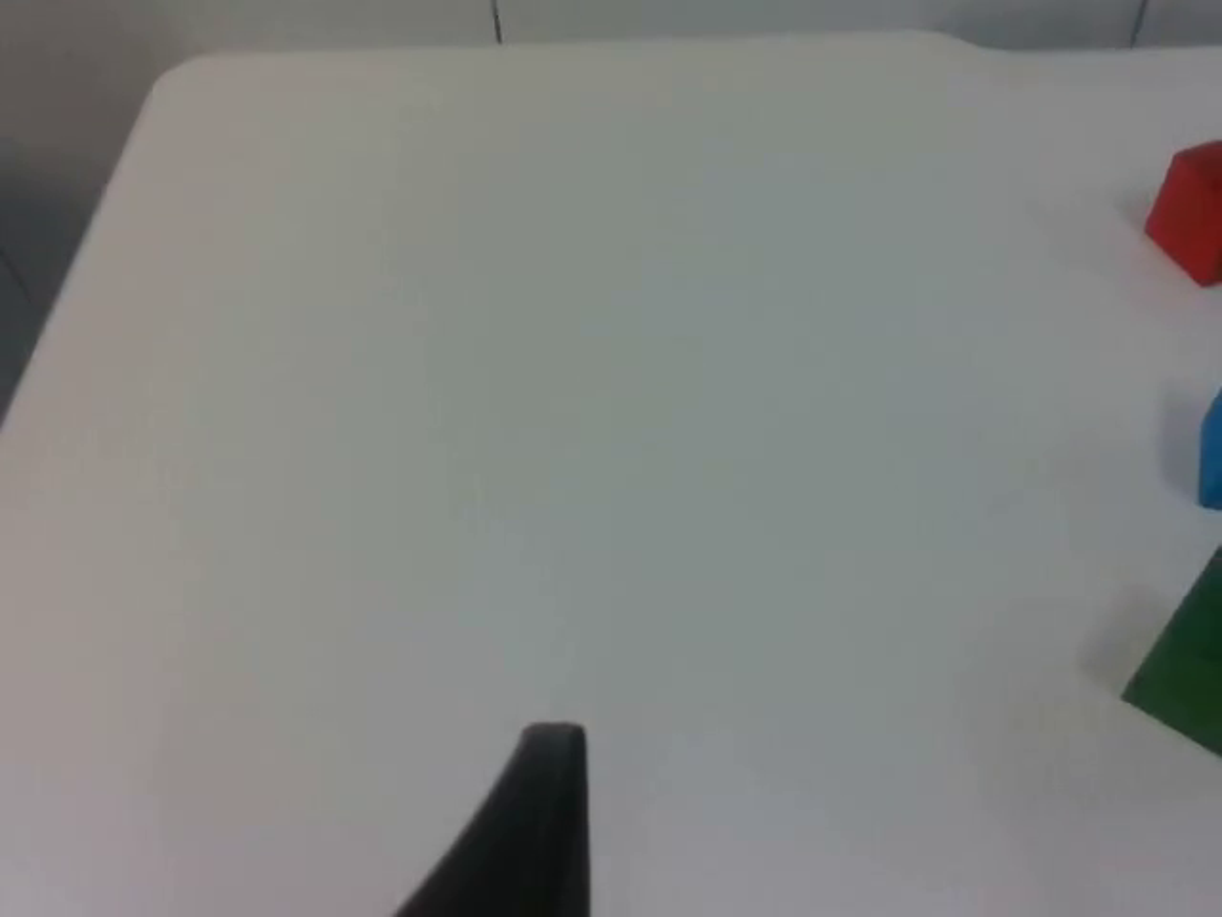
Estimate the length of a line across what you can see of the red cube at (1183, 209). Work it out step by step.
Real size ≈ 5.7 cm
Edges: (1183, 149), (1183, 268)
Apparent size = 268 - 149 = 119 px
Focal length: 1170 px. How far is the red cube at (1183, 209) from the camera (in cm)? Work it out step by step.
Distance = focal length · real size / apparent size = 1170 · 5.7 / 119 = 56.0 cm
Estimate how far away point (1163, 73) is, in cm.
69.1
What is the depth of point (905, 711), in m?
0.446
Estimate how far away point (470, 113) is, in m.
0.699
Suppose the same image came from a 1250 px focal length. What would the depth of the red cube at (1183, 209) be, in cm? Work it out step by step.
Distance = focal length · real size / apparent size = 1250 · 5.7 / 119 = 59.9 cm
